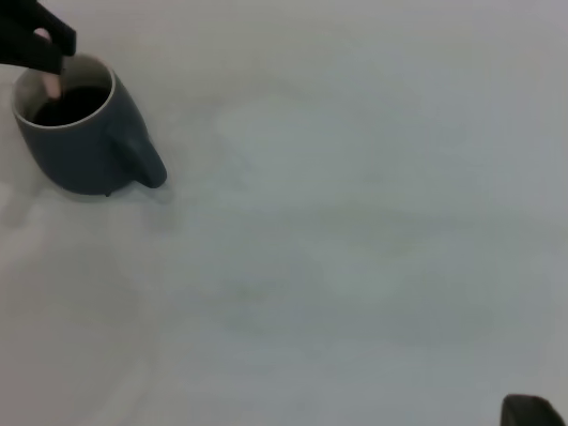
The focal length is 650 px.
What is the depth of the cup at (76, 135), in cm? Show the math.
Real size ≈ 9.0 cm
Edges: (33, 155), (137, 108)
Apparent size = √((137 - 33)² + (155 - 108)²) = 114 px
Depth = focal length × real size / apparent size = 650 × 9.0 / 114 = 51.3 cm
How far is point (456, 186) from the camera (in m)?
0.573
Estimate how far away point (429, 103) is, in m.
0.618
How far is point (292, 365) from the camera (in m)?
0.494
